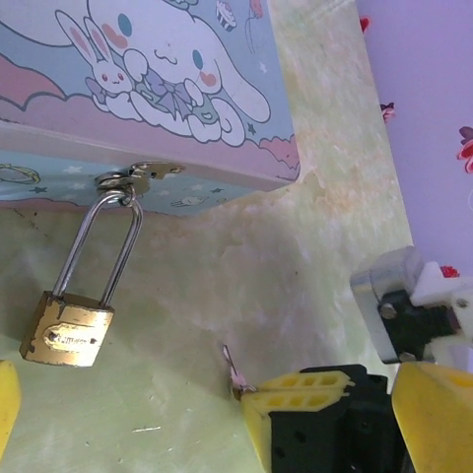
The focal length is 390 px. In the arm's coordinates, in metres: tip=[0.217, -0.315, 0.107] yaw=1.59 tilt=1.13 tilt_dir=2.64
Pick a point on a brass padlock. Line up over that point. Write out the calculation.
Brass padlock: at (70, 324)
Where the gripper would land: (50, 368)
Gap right in the picture: about 0.001 m
Gap up in the picture: about 0.015 m
Picture right, in the arm's axes = (cos(yaw), sin(yaw)) = (cos(1.59), sin(1.59)) = (-0.019, 1.000)
Picture up, in the arm's axes = (-sin(yaw), cos(yaw)) = (-1.000, -0.019)
Move = gap right * picture right + gap up * picture up = 0.001 * (-0.019, 1.000) + 0.015 * (-1.000, -0.019) = (-0.015, 0.001) m
Target = tip + move = (0.217, -0.315) + (-0.015, 0.001) = (0.202, -0.314) m
Distance to move = sqrt((-0.015)^2 + 0.001^2) = 0.015 m
Already lined up (within 0.02 m)? 0.015 < 0.02, so yes
